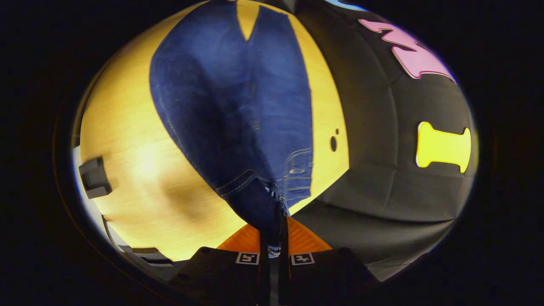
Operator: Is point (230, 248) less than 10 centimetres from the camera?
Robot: Yes.
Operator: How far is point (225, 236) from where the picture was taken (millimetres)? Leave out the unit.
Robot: 176
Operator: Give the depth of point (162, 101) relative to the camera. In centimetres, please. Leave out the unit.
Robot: 8.4
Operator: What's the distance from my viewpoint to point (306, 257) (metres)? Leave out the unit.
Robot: 0.053
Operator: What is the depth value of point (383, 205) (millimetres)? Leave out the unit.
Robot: 402
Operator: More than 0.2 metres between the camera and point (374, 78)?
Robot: Yes.
